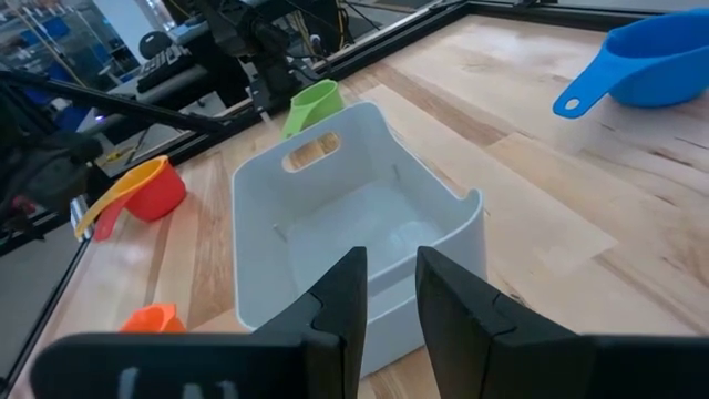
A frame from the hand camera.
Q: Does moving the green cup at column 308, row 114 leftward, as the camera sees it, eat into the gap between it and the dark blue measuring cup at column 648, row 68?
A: No.
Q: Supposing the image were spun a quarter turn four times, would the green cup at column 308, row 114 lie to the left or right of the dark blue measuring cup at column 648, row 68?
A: Left.
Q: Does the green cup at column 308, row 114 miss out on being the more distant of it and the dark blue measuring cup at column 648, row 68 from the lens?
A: No.
